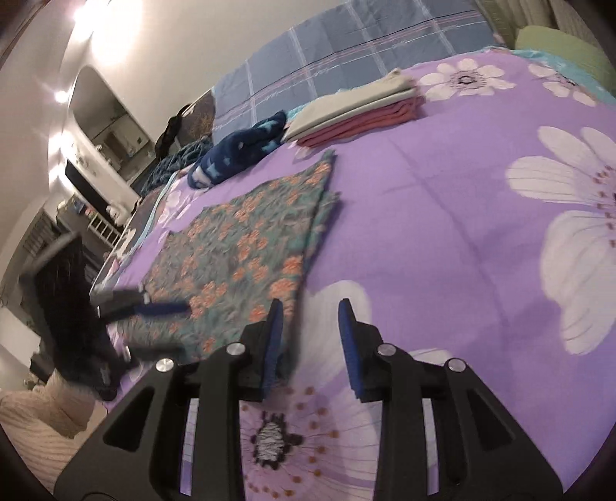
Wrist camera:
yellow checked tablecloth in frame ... nope
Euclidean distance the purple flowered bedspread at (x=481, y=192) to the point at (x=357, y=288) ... 12.2 cm
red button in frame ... nope
